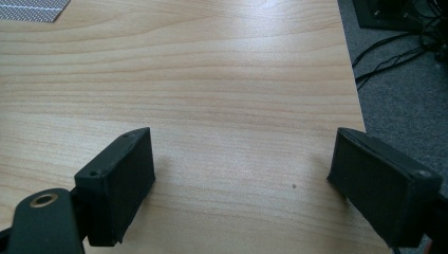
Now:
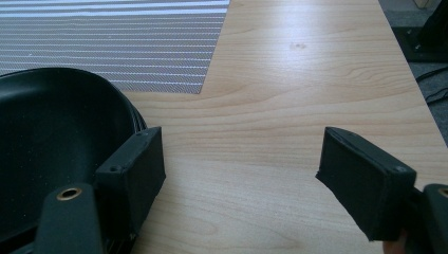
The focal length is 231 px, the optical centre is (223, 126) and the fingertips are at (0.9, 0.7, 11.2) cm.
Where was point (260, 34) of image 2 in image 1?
out of view
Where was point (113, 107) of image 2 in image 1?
out of view
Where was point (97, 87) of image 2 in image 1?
out of view
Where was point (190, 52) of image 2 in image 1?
out of view
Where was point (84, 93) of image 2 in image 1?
out of view
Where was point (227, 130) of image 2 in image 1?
[78, 72]
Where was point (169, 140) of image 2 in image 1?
out of view
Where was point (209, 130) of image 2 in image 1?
[52, 72]
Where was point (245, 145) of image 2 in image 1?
[97, 93]
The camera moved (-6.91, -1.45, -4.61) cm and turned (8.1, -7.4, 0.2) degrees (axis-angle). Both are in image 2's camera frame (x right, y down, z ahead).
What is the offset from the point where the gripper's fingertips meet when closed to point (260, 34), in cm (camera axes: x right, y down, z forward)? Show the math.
Match in image 1: out of view, so can't triangulate
Depth by eye ≈ 26.8 cm
Right of the camera = (x − centre x) × depth / focal length = (260 − 223) × 26.8 / 231 = 4.3 cm
Down from the camera = (y − centre y) × depth / focal length = (34 − 126) × 26.8 / 231 = -10.7 cm
From the fingertips = (right, down, depth) − fingertips = (4.3, -10.7, 26.8) − (0.9, 0.7, 11.2) = (3.4, -11.4, 15.6) cm
Between the fingers? no
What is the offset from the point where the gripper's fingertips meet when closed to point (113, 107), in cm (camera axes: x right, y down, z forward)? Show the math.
Match in image 1: out of view, so can't triangulate
Depth by eye ≈ 18.4 cm
Right of the camera = (x − centre x) × depth / focal length = (113 − 223) × 18.4 / 231 = -8.8 cm
Down from the camera = (y − centre y) × depth / focal length = (107 − 126) × 18.4 / 231 = -1.5 cm
From the fingertips = (right, down, depth) − fingertips = (-8.8, -1.5, 18.4) − (0.9, 0.7, 11.2) = (-9.7, -2.2, 7.2) cm
Between the fingers? no
